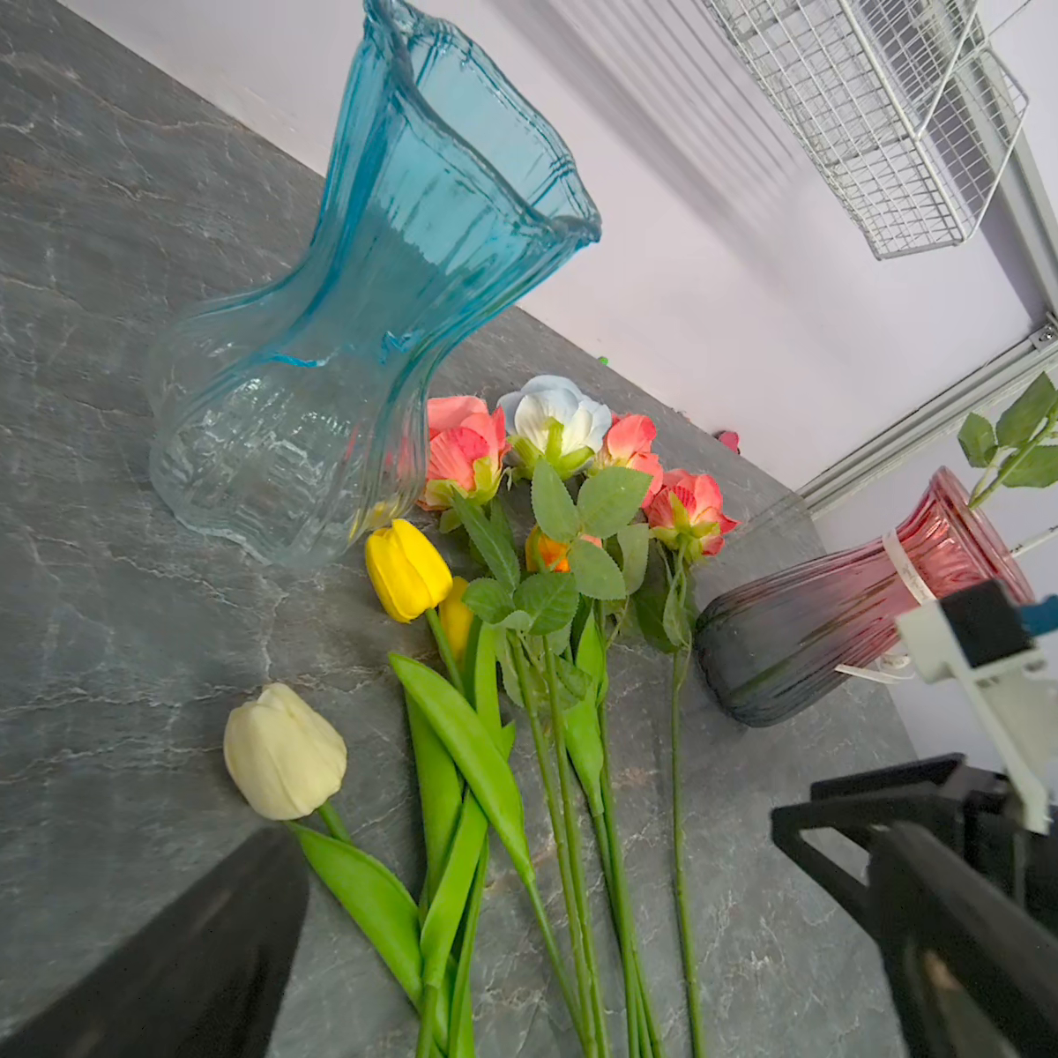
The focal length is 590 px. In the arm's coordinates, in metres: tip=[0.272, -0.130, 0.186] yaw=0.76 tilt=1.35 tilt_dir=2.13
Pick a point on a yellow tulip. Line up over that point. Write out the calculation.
Yellow tulip: at (402, 560)
Spot straight below the gripper: (203, 1014)
Gap right in the image ≈ 0.007 m
Gap up in the image ≈ 0.152 m
Image right, in the arm's axes = (cos(yaw), sin(yaw)) = (cos(0.76), sin(0.76)) = (0.725, 0.689)
Image up, in the arm's axes = (-sin(yaw), cos(yaw)) = (-0.689, 0.725)
Move = gap right * image right + gap up * image up = 0.007 * (0.725, 0.689) + 0.152 * (-0.689, 0.725) = (-0.100, 0.115) m
New position = tip + move = (0.272, -0.130) + (-0.100, 0.115) = (0.172, -0.015) m
Length of the move = sqrt((-0.100)^2 + 0.115^2) = 0.152 m
Lined up before moving (within 0.02 m)? 0.152 >= 0.02, so no
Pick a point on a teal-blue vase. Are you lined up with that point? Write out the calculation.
Teal-blue vase: at (290, 376)
Spot straight below the gripper: (203, 1014)
Gap right in the image ≈ -0.070 m, ignoring height (the point only appears right of the landing spot because of the viewpoint)
Gap up in the image ≈ 0.152 m
Image right, in the arm's axes = (cos(yaw), sin(yaw)) = (cos(0.76), sin(0.76)) = (0.725, 0.689)
Image up, in the arm's axes = (-sin(yaw), cos(yaw)) = (-0.689, 0.725)
Move = gap right * image right + gap up * image up = -0.070 * (0.725, 0.689) + 0.152 * (-0.689, 0.725) = (-0.155, 0.062) m
New position = tip + move = (0.272, -0.130) + (-0.155, 0.062) = (0.117, -0.068) m
Length of the move = sqrt((-0.155)^2 + 0.062^2) = 0.167 m
Lined up (within 0.02 m)? 0.167 >= 0.02, so no
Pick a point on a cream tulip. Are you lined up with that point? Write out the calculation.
Cream tulip: at (284, 751)
Spot straight below the gripper: (203, 1014)
Gap right in the image ≈ -0.012 m, ignoring height (the point only appears right of the landing spot because of the viewpoint)
Gap up in the image ≈ 0.063 m
Image right, in the arm's axes = (cos(yaw), sin(yaw)) = (cos(0.76), sin(0.76)) = (0.725, 0.689)
Image up, in the arm's axes = (-sin(yaw), cos(yaw)) = (-0.689, 0.725)
Move = gap right * image right + gap up * image up = -0.012 * (0.725, 0.689) + 0.063 * (-0.689, 0.725) = (-0.052, 0.037) m
New position = tip + move = (0.272, -0.130) + (-0.052, 0.037) = (0.220, -0.093) m
Length of the move = sqrt((-0.052)^2 + 0.037^2) = 0.064 m
Lined up (within 0.02 m)? 0.064 >= 0.02, so no
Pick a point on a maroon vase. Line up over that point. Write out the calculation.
Maroon vase: at (801, 622)
Spot straight below the gripper: (203, 1014)
Gap right in the image ≈ 0.291 m
Gap up in the image ≈ 0.232 m
Image right, in the arm's axes = (cos(yaw), sin(yaw)) = (cos(0.76), sin(0.76)) = (0.725, 0.689)
Image up, in the arm's axes = (-sin(yaw), cos(yaw)) = (-0.689, 0.725)
Move = gap right * image right + gap up * image up = 0.291 * (0.725, 0.689) + 0.232 * (-0.689, 0.725) = (0.051, 0.369) m
New position = tip + move = (0.272, -0.130) + (0.051, 0.369) = (0.323, 0.239) m
Length of the move = sqrt(0.051^2 + 0.369^2) = 0.373 m
Lined up before moving (within 0.02 m)? 0.373 >= 0.02, so no
